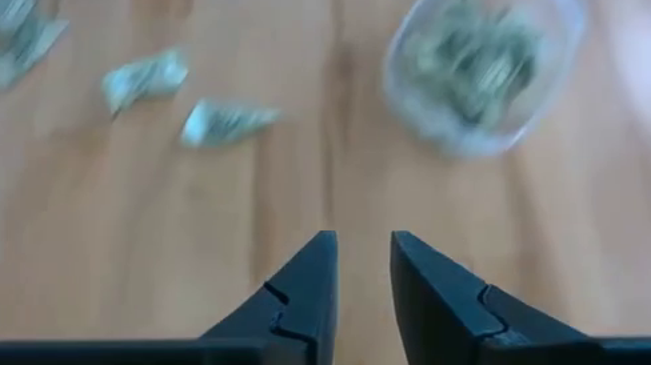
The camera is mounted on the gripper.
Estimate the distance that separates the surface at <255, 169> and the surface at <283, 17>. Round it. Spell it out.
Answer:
eleven centimetres
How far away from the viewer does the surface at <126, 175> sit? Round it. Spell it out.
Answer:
twenty-six centimetres
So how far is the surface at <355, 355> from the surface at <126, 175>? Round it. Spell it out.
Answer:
seventeen centimetres
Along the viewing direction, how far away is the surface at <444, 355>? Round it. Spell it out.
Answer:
seven centimetres
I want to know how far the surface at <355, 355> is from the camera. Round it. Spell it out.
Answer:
twenty-four centimetres
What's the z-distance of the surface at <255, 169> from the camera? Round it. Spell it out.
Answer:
twenty-six centimetres
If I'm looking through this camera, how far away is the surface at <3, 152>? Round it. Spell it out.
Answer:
twenty-five centimetres
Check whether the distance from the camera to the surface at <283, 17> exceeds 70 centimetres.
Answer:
nope
